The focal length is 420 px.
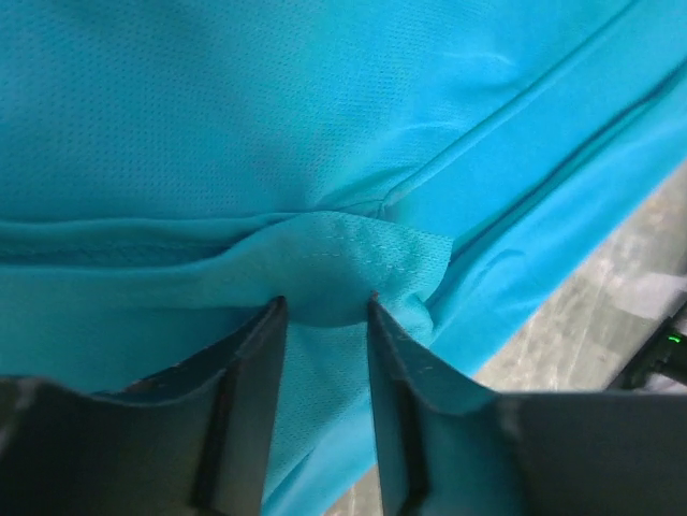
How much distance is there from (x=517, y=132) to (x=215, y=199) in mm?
154

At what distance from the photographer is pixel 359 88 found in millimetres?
140

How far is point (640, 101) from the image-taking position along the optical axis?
275 mm

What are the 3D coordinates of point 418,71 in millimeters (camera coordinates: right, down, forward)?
(28, -69, 152)

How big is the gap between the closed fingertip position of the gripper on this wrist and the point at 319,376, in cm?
3.0

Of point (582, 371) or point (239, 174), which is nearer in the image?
point (239, 174)

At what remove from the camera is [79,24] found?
93 millimetres

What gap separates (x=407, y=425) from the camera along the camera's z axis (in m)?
0.063

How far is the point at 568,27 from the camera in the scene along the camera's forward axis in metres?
0.200

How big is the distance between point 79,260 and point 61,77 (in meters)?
0.045

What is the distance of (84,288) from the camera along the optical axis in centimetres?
11.1

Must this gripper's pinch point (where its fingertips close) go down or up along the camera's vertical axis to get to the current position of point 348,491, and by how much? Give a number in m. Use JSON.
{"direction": "down", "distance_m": 0.109}

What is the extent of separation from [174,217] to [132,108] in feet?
0.101

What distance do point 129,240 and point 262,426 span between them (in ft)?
0.203

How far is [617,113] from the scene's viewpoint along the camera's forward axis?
26.2 cm

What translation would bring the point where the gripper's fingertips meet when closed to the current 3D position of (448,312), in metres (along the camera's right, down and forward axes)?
(0.058, 0.008, 0.058)

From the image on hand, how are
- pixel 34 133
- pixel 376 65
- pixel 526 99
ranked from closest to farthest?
pixel 34 133 < pixel 376 65 < pixel 526 99

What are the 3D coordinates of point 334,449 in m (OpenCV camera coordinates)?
(-0.004, 0.087, 0.194)

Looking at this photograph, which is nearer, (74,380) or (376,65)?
(74,380)

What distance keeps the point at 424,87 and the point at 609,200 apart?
8.03 inches

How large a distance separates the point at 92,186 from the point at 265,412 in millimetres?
74

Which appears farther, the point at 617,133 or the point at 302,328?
the point at 617,133

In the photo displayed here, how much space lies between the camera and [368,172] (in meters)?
0.158

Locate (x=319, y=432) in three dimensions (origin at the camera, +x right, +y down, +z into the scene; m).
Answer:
(-0.009, 0.068, 0.165)

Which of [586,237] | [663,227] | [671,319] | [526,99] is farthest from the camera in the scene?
[671,319]

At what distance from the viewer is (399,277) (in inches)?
6.22

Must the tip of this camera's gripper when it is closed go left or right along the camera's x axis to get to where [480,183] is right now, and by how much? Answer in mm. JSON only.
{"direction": "right", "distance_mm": 72}
